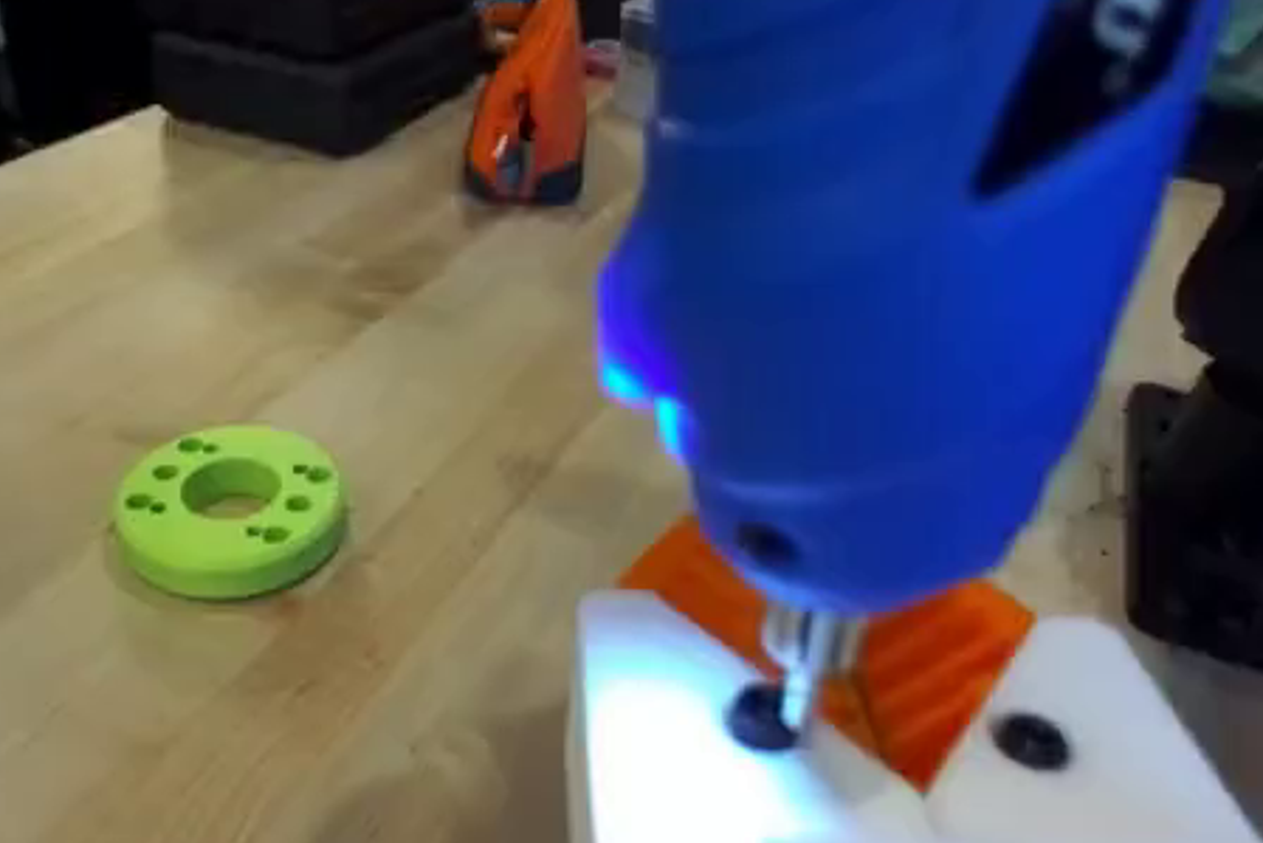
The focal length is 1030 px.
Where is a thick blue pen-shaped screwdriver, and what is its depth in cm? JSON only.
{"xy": [912, 241], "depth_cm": 9.8}
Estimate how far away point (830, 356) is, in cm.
10.6
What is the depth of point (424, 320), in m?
0.563
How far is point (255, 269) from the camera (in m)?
0.595
